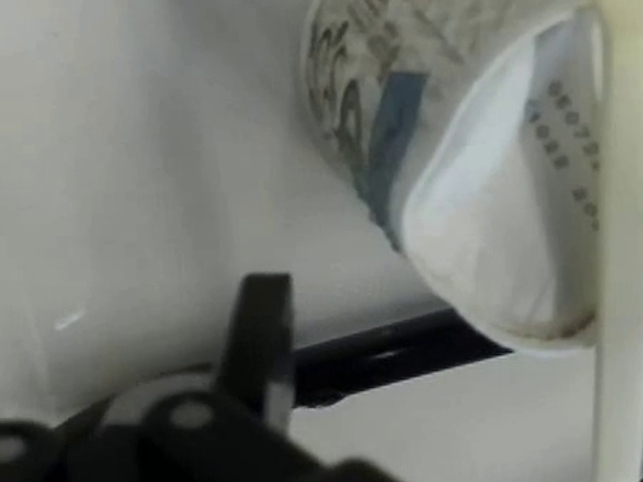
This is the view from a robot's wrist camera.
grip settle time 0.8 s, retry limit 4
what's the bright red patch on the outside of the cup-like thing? The patch isn't red, it's a dark blue-teal.
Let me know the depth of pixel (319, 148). 11.3 in
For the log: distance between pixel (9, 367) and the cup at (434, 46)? 6.9 in
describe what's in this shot A pale patterned paper-cup-like object with printed characters inside sits tilted on a whitish surface, with dark gripper parts at the lower left.
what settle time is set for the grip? 0.8 s
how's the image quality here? soft and a bit blurry
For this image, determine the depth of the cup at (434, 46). 7.5 in
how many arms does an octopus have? eight
